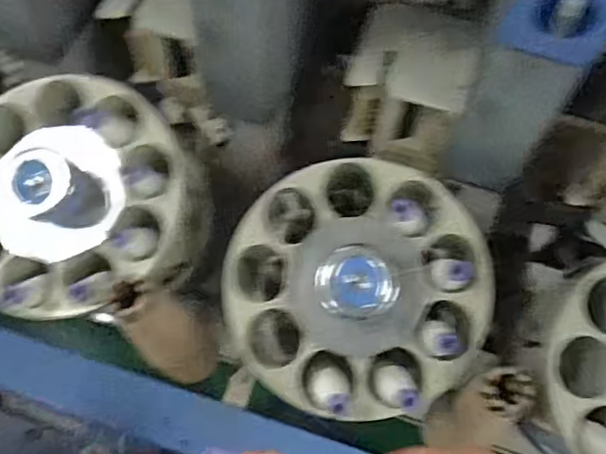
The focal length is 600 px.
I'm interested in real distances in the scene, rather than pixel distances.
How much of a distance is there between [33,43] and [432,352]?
650 millimetres

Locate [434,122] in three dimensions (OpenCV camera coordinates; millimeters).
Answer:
(169, -134, 767)

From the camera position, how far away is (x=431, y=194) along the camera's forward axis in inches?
23.44

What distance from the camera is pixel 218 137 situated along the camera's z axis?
810mm

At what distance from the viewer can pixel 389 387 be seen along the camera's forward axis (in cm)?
57.5

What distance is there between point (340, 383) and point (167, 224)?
0.24 meters

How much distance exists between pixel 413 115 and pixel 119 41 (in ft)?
1.30

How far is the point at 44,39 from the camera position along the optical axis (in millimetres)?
807

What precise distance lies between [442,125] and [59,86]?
45.7 centimetres

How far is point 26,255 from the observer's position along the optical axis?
0.65 meters

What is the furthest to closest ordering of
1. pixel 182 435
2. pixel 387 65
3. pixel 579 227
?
pixel 182 435 > pixel 579 227 > pixel 387 65

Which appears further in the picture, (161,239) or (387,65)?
(387,65)

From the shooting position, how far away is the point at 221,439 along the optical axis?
105.0cm

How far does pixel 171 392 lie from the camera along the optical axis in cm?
106.6

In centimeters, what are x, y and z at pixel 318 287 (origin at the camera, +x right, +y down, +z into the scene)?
(1.5, 5.6, 55.2)

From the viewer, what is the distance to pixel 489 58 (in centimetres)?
62.3

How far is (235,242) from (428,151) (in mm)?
325

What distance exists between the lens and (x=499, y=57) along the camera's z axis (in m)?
0.61

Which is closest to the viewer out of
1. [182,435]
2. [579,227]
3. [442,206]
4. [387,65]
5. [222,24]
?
[442,206]

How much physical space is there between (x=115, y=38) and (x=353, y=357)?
51.6 centimetres

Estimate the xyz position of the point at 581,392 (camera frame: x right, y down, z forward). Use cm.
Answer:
(28.9, 17.2, 61.8)

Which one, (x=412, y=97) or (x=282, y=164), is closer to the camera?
(x=412, y=97)

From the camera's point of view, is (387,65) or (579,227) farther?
(579,227)
